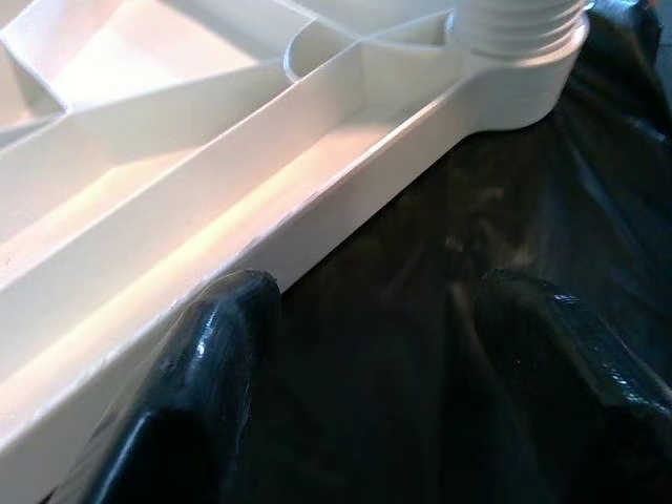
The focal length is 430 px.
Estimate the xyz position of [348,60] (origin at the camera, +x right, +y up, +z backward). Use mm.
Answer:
(2, 73, -161)

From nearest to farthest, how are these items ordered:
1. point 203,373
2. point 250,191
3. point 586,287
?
point 203,373, point 586,287, point 250,191

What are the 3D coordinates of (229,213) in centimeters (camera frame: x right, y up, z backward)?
(-4.2, 1.5, -15.9)

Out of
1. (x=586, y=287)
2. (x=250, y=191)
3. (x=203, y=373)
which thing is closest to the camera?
(x=203, y=373)

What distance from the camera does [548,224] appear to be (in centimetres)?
14.2

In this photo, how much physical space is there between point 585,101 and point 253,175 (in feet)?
0.440

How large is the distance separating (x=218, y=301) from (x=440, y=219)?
9.3 centimetres

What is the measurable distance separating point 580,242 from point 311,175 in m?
0.094

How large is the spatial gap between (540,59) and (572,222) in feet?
0.183

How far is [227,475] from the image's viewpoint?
2.63 inches

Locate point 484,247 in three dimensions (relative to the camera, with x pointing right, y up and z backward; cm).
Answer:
(4.6, 0.3, -14.0)

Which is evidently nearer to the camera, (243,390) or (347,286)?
(243,390)

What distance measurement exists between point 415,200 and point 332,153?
0.038 m

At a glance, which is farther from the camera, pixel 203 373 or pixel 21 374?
pixel 21 374

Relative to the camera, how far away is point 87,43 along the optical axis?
0.734 ft

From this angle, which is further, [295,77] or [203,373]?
[295,77]

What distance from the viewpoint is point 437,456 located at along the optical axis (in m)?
0.106

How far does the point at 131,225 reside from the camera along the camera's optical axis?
0.448ft

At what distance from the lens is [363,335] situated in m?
0.128

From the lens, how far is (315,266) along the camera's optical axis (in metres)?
0.142

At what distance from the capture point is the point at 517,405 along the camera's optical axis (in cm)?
8.1

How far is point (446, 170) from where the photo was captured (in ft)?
0.525

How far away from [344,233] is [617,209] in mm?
91
